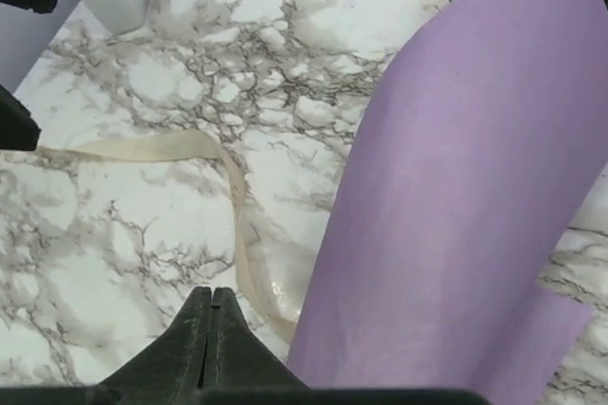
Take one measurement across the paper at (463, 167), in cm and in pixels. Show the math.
Physical size ≈ 12.9 cm
Edge pixels: (357, 135), (581, 203)
Size in the image = √((581 − 357)² + (203 − 135)²) = 234 px
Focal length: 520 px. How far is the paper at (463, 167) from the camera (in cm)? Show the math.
Distance from the camera = focal length × physical size / size in the image = 520 × 12.9 / 234 = 28.7 cm
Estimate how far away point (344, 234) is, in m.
0.289
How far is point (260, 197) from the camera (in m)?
0.412
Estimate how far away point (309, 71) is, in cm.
44.2
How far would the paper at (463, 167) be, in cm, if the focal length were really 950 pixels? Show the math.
Distance from the camera = focal length × physical size / size in the image = 950 × 12.9 / 234 = 52.4 cm
